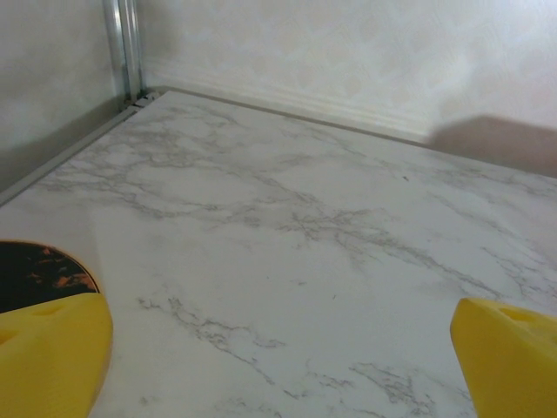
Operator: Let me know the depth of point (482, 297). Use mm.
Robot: I'd say 263mm.
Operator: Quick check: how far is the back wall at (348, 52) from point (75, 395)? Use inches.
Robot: I'd say 17.2in.
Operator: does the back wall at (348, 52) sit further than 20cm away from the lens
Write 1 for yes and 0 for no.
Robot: 1
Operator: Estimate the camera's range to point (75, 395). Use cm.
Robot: I'd say 8.1cm.
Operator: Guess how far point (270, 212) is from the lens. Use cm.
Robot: Somewhere near 30.8cm.
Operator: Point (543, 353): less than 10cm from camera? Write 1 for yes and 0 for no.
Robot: 1
